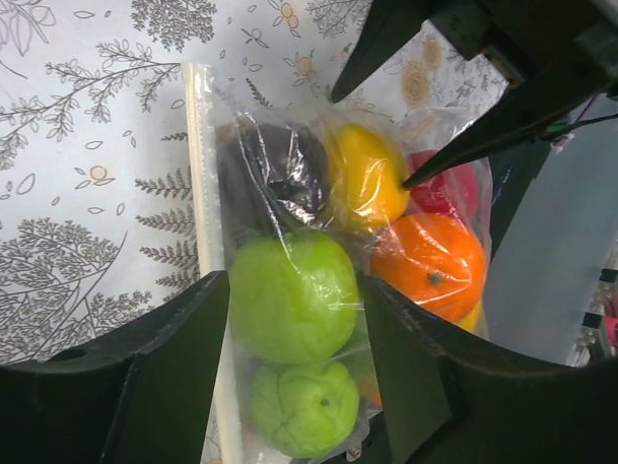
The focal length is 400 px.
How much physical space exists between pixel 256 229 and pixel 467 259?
0.127 metres

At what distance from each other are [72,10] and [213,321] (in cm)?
16.9

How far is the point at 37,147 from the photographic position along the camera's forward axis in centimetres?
18.3

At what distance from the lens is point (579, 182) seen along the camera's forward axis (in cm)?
65.8

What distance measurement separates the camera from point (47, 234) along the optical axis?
18.9 cm

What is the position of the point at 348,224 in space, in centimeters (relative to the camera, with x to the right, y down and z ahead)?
(2.4, -0.4, 24.0)

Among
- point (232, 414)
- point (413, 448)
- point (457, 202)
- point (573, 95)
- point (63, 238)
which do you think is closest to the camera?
point (413, 448)

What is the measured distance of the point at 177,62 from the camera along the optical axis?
22.1 cm

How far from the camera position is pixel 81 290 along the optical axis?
7.90 inches

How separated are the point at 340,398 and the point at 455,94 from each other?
0.315 meters

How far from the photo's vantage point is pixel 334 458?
33.4 centimetres

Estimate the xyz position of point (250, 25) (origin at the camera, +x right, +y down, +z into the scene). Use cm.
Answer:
(-3.7, -12.9, 24.8)

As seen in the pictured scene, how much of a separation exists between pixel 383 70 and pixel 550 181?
38.5 cm

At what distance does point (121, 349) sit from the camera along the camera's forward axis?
0.076 metres

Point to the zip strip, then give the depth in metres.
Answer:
[196,191], 0.200 metres

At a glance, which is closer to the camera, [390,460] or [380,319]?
[380,319]

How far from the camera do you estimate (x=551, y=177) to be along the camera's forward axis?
58.0 centimetres

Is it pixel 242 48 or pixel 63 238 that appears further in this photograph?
pixel 242 48
